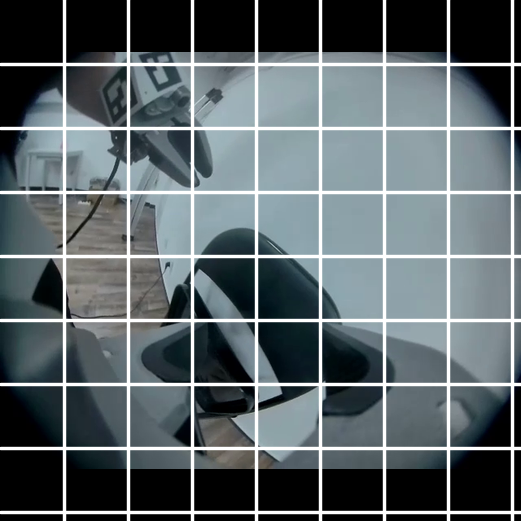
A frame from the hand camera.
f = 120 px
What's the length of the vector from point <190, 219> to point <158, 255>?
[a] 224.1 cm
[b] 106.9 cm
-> [b] 106.9 cm
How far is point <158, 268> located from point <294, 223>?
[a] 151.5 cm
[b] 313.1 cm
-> [a] 151.5 cm
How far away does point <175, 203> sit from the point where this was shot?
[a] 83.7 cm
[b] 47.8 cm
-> [a] 83.7 cm
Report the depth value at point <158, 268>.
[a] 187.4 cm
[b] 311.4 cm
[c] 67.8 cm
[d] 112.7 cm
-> [d] 112.7 cm
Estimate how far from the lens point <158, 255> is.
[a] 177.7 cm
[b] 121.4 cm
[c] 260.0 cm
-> [b] 121.4 cm
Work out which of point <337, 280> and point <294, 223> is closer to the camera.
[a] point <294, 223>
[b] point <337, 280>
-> [b] point <337, 280>
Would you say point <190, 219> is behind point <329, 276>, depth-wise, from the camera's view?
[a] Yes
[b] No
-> [a] Yes
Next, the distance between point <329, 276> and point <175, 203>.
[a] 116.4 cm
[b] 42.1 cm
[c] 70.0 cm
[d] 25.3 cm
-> [a] 116.4 cm
